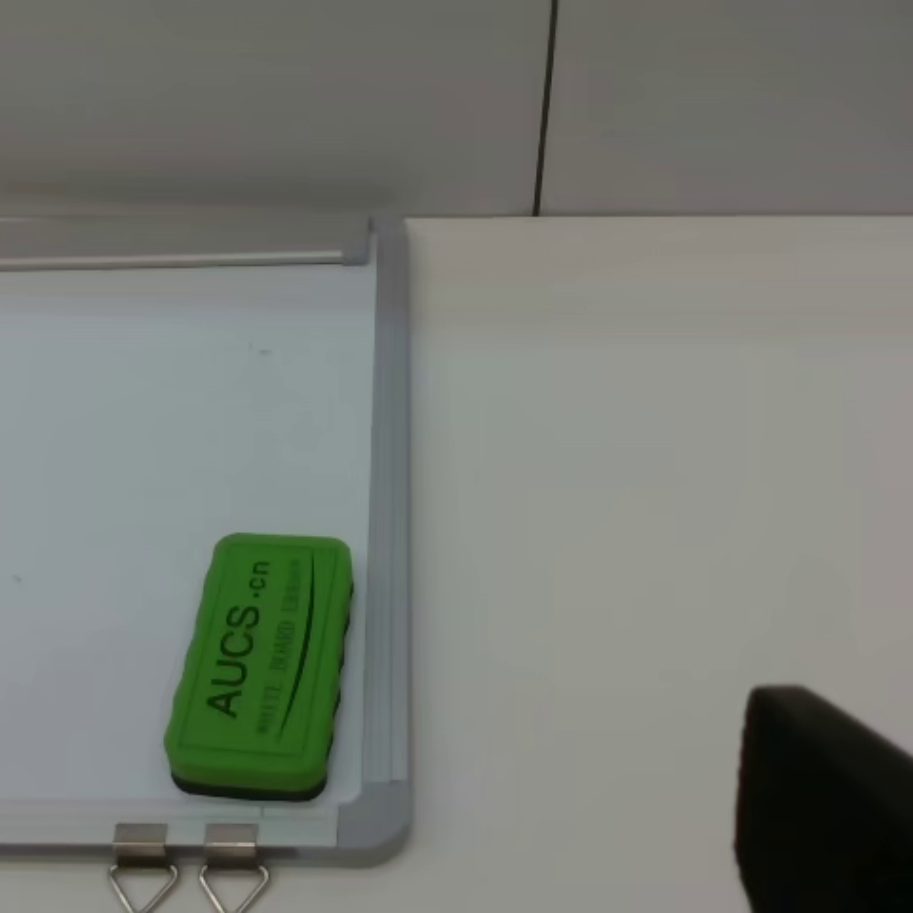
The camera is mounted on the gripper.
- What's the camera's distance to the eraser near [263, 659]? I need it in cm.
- around 42.4 cm
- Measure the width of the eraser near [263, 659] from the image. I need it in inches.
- around 2.2 in
